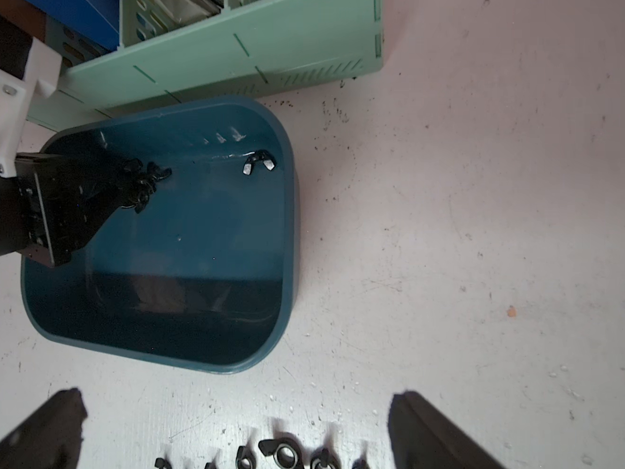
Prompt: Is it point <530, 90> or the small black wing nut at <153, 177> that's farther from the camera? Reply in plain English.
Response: Of point <530, 90> and the small black wing nut at <153, 177>, the one farther from the camera is the small black wing nut at <153, 177>.

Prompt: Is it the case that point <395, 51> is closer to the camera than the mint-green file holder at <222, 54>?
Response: no

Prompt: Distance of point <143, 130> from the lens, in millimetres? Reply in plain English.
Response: Looking through the camera, point <143, 130> is about 235 millimetres away.

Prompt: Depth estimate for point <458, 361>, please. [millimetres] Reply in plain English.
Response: The depth of point <458, 361> is 228 millimetres.

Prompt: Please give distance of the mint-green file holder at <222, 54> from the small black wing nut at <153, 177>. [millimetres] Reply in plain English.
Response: A straight line from the mint-green file holder at <222, 54> to the small black wing nut at <153, 177> would be 130 millimetres long.

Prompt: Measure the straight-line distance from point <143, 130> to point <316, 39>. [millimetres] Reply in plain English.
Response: The estimated distance from point <316, 39> to point <143, 130> is 146 millimetres.

